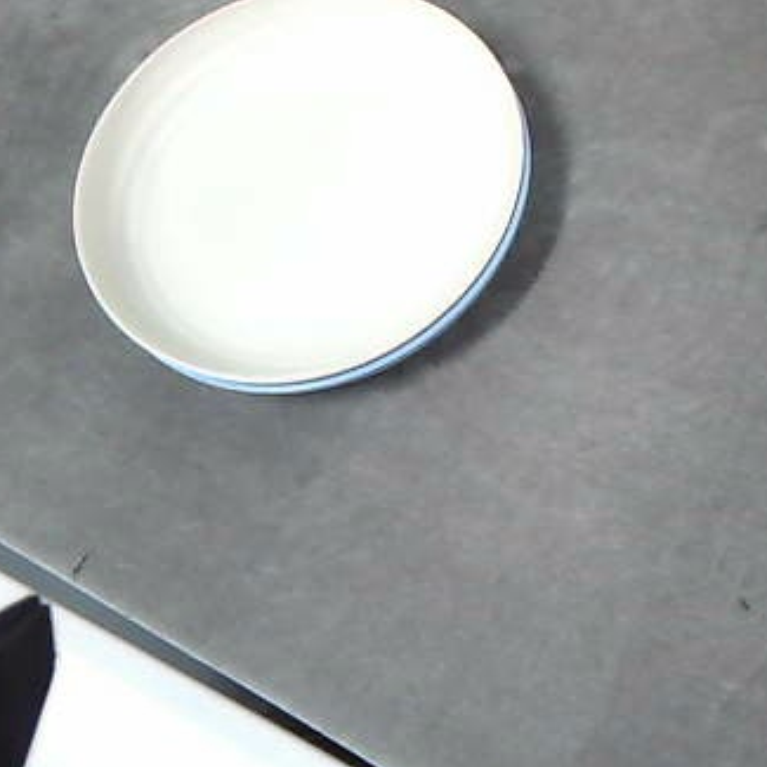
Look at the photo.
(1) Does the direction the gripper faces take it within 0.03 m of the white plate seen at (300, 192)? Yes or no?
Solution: No.
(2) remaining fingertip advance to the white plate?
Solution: It's 0.384 m.
